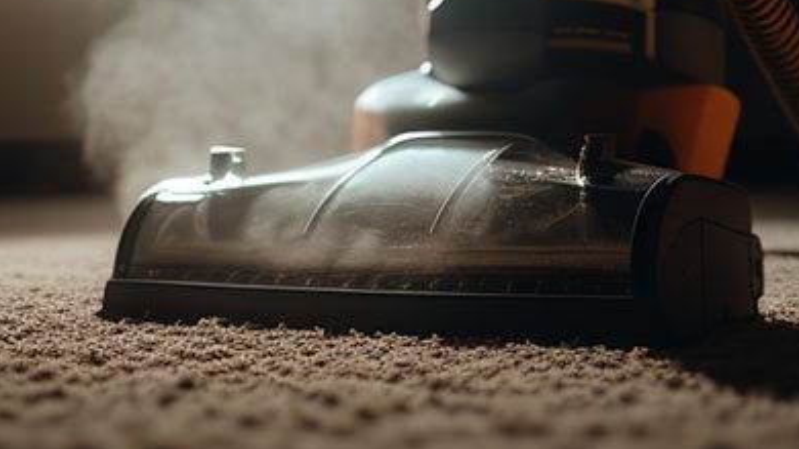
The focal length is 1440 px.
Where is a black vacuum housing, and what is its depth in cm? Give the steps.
Pixel: (447, 242)
Edges: (121, 242), (761, 249)
Size in pixels = √((761 − 121)² + (249 − 242)²) = 640 px
True size ≈ 33.0 cm
Distance from the camera = focal length × true size / size in pixels = 1440 × 33.0 / 640 = 74.2 cm
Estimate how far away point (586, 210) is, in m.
0.711
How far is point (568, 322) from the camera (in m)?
0.693
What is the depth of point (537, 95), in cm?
88.6
